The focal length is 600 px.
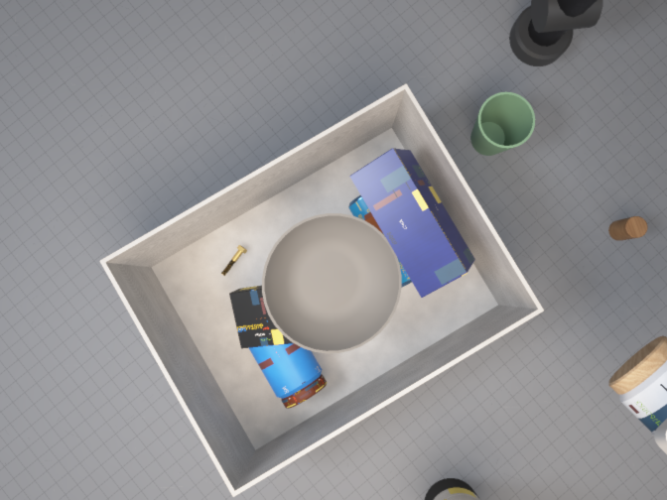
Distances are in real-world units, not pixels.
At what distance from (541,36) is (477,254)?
30.6cm

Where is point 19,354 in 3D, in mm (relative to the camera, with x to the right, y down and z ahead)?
(-435, 145, 839)

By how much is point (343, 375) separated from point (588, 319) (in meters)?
0.350

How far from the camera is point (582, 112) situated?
856 mm

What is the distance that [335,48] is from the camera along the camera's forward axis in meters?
0.864

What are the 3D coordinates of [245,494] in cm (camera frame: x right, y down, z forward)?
(-12.0, 33.5, 82.5)

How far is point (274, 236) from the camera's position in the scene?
0.844m

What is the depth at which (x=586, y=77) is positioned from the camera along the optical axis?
85.9 centimetres

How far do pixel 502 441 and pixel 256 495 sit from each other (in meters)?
0.346

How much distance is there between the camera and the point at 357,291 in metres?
0.719

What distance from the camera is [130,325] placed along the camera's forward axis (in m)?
0.841

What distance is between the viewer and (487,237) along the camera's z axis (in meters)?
0.702

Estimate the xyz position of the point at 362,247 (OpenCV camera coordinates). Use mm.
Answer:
(35, -3, 709)

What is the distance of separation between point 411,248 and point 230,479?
1.070 ft

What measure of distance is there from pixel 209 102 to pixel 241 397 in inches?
16.43

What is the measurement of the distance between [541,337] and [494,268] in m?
0.160

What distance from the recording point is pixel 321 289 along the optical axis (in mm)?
712

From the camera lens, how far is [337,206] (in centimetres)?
84.7
